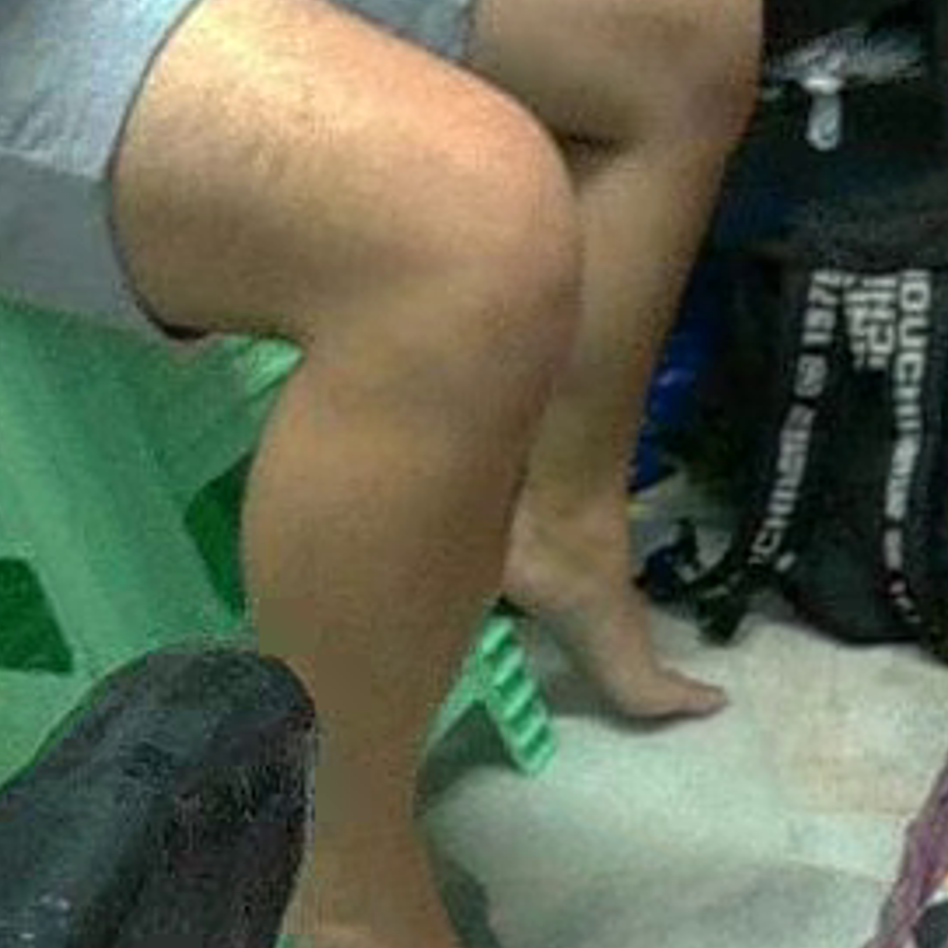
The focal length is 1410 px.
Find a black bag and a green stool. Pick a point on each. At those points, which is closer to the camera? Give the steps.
Black bag: at (886, 320), depth: about 104.0 cm
Green stool: at (15, 480), depth: about 74.8 cm
Depths: 74.8 < 104.0
Closer to the camera: green stool
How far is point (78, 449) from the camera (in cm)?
73.3
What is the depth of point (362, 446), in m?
0.590
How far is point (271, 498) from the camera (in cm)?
62.1
